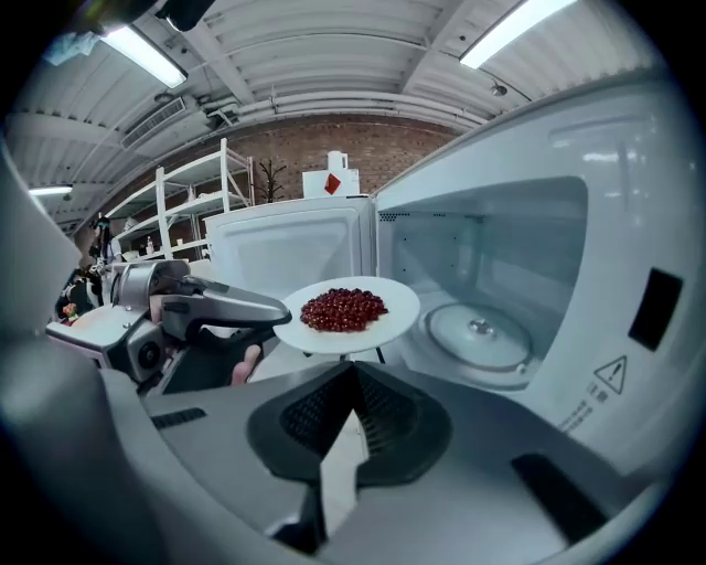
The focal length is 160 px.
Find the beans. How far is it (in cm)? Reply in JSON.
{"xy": [344, 308], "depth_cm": 14.9}
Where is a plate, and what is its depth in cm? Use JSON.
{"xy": [386, 321], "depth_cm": 13.5}
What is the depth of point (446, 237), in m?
0.295
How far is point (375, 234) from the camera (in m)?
0.275
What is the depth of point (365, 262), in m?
0.289
